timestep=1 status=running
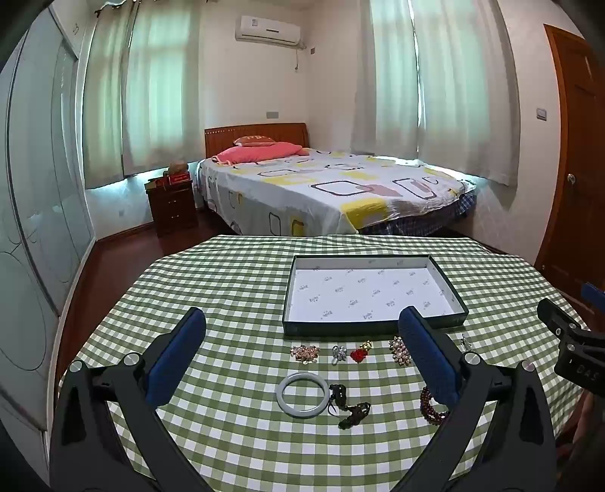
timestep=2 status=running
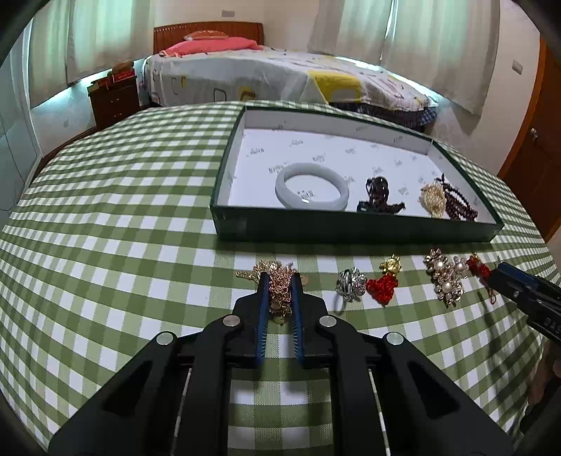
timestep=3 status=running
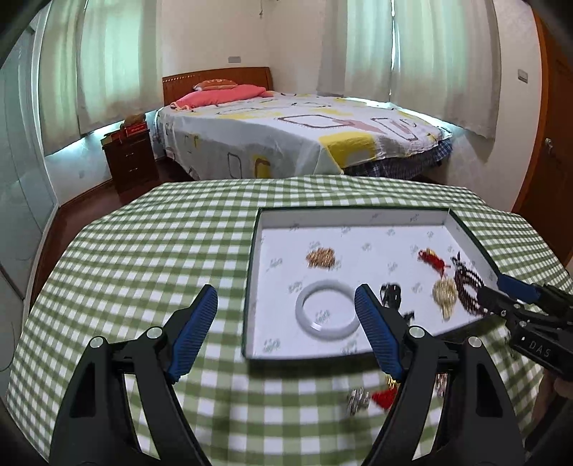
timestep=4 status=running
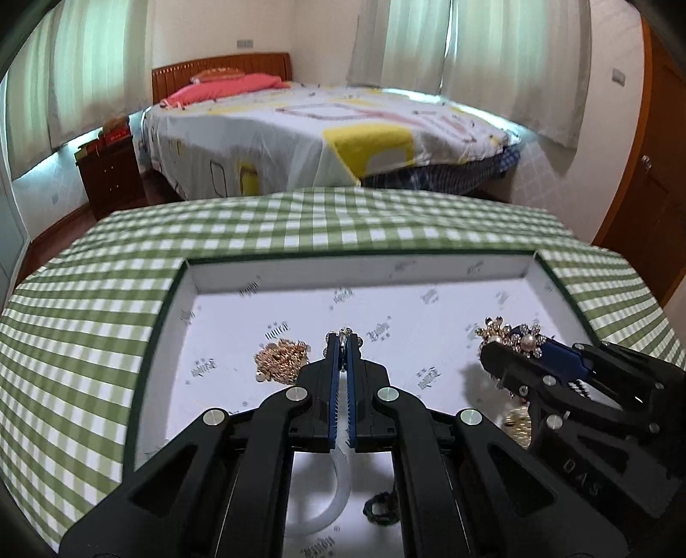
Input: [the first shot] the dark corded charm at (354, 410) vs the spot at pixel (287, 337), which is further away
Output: spot at pixel (287, 337)
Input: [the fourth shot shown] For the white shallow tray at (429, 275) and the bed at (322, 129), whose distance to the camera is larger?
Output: bed
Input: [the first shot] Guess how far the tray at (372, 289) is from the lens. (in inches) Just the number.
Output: 18.2
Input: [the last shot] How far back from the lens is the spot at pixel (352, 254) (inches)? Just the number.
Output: 7.9
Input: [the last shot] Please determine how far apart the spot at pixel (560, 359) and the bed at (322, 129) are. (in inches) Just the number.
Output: 16.5
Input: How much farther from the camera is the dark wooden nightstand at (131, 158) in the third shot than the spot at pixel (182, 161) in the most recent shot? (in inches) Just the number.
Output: 26.8
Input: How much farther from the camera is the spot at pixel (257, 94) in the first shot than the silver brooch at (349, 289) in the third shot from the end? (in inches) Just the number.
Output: 87.9
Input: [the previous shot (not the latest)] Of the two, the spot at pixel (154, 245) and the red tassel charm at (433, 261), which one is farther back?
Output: spot at pixel (154, 245)
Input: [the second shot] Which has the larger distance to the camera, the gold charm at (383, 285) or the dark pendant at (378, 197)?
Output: dark pendant
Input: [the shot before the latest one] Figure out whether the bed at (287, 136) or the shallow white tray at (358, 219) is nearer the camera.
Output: shallow white tray
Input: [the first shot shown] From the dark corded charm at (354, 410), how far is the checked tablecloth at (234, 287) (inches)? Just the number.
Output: 13.7
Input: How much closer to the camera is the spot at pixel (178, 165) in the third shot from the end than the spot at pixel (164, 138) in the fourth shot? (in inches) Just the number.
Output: 27.8
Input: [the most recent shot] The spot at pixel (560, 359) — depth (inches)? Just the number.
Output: 4.0
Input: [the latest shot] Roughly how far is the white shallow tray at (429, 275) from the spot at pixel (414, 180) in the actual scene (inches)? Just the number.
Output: 14.2
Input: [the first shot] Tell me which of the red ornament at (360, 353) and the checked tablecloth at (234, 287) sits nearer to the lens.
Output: red ornament
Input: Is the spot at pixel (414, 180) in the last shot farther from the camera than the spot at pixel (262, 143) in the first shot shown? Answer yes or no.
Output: No.
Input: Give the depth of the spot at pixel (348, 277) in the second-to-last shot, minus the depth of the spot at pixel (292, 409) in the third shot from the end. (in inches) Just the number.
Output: 6.6
